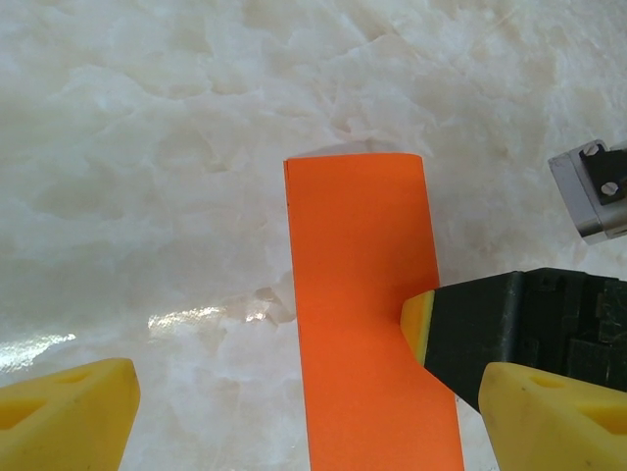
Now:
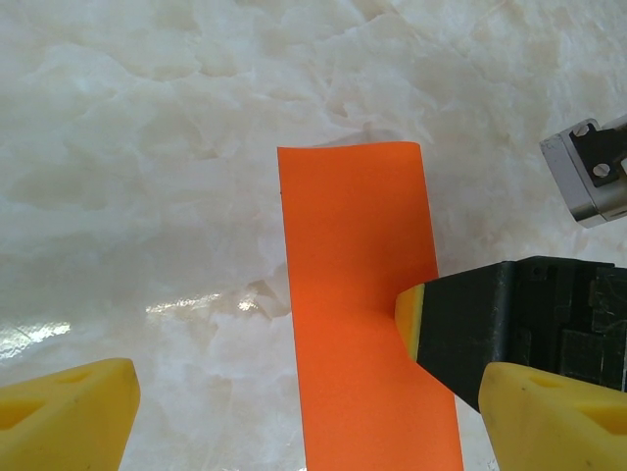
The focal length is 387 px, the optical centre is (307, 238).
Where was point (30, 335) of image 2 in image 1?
[51, 337]
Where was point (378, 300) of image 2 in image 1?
[380, 308]
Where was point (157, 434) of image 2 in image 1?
[168, 433]
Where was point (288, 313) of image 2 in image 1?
[293, 319]
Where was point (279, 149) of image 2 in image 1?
[286, 162]
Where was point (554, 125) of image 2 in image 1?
[552, 139]
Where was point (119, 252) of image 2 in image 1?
[134, 259]
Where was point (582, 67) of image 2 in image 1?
[578, 83]
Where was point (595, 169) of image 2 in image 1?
moved
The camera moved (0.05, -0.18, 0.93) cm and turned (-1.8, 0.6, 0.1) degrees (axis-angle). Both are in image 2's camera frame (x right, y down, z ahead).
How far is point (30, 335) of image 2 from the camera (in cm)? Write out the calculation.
In image 1: (51, 337)
Lens distortion: small
With the camera's turn undone = (51, 337) rotated by (1.8, -0.6, -0.1) degrees = (47, 325)
Shift in x = 47 - 30 = 17 px
Pixels from centre = 47 - 307 = -260 px
Depth = (focal length · move right - pixels from centre · move ahead) / shift = (387 · 0.05 - (-260) · 0.93) / 17 = (19.35 - (-241.8)) / 17 = 261.15 / 17 = 15.4 cm
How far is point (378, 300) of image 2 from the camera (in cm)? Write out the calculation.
In image 1: (380, 308)
Lens distortion: small
With the camera's turn undone = (380, 308) rotated by (1.8, -0.6, -0.1) degrees = (376, 295)
Shift in y = 295 - 300 = -5 px, too small to triangulate
Estimated depth ≈ 22.2 cm
